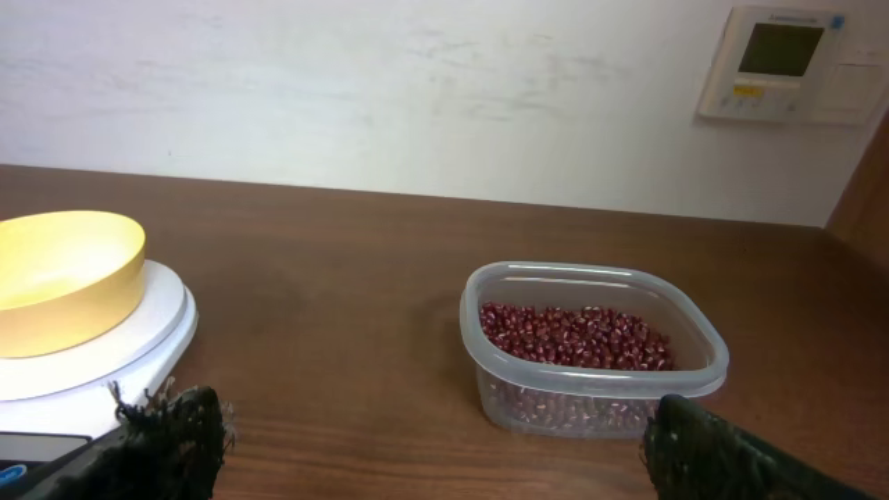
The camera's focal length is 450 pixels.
> Is the scale at (57, 402) less than 22 inches away from the gripper tips or not?
yes
> How far must you still advance to be level with the pale yellow bowl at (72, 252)?
It's 9.0 inches.
> Estimate how far the pale yellow bowl sits to the left or right of the gripper tips.
For the pale yellow bowl: 10.8 inches to the left.
